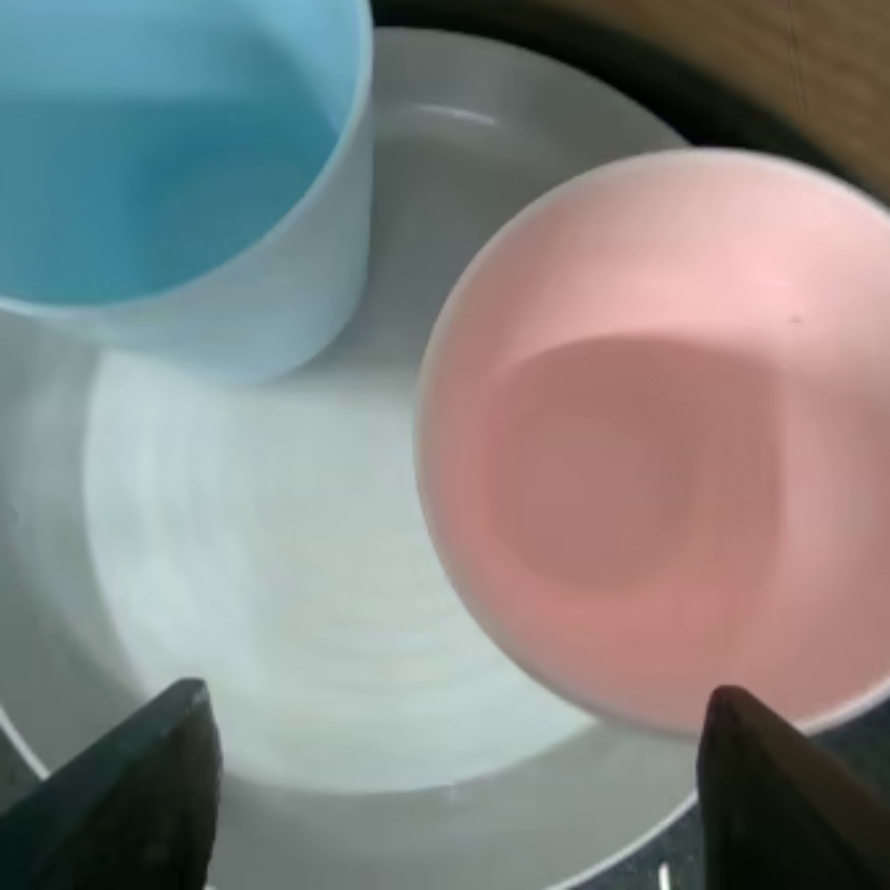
(1) What left-right and up-down translation of the end effector aligns it with the blue cup, leaving depth alone?
A. left by 7 cm; down by 6 cm B. left by 7 cm; up by 6 cm C. right by 7 cm; down by 6 cm D. right by 7 cm; up by 6 cm
Solution: B. left by 7 cm; up by 6 cm
(2) For this image, determine the depth of the blue cup.
A. 16 cm B. 27 cm C. 10 cm
Solution: A. 16 cm
